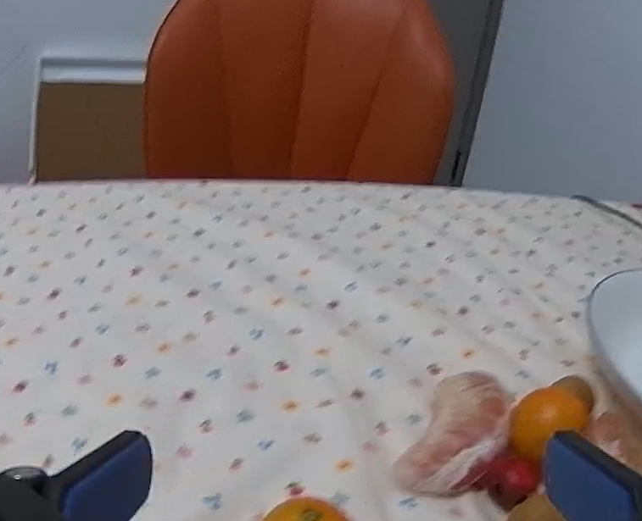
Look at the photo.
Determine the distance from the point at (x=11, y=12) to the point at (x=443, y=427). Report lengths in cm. Approximately 182 centimetres.
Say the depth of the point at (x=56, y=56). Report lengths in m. 1.70 metres from the camera.
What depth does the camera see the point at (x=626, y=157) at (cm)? Looks like 132 centimetres.
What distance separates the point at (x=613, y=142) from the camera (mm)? Maybe 1366 millimetres.
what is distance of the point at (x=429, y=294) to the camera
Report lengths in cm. 43 centimetres.
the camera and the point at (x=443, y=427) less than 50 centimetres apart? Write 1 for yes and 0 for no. 1
